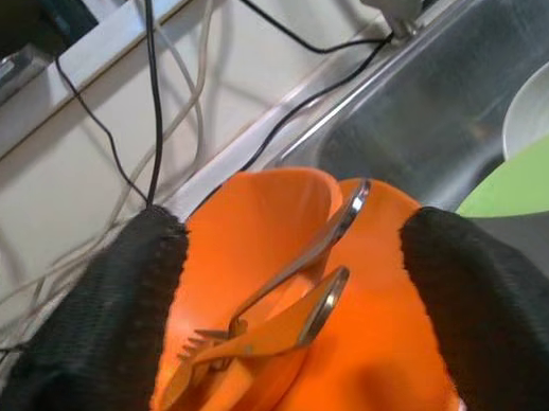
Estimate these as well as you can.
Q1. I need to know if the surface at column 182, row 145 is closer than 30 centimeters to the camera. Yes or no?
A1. No.

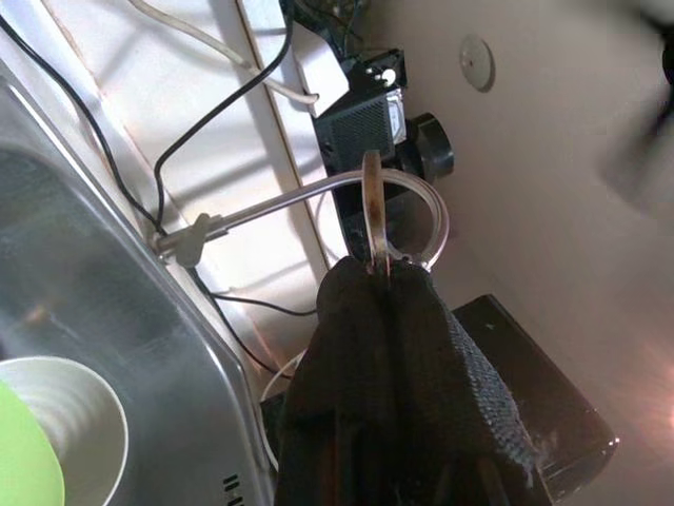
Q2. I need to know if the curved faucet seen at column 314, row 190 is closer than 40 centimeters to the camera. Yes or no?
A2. No.

